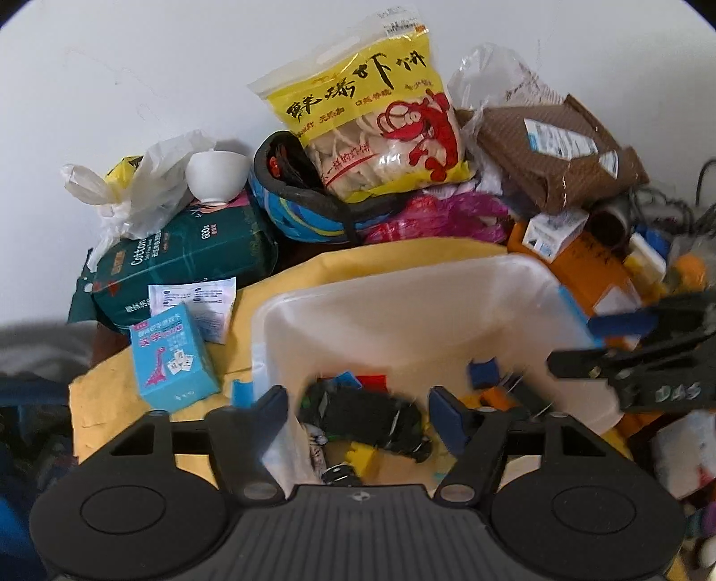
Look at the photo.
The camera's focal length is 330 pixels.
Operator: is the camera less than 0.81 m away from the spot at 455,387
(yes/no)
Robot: yes
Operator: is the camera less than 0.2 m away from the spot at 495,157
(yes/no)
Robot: no
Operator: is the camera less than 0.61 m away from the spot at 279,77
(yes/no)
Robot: yes
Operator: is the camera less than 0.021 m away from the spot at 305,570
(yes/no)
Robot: no
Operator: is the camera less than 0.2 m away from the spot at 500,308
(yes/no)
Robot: no
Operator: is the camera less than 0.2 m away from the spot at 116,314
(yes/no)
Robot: no
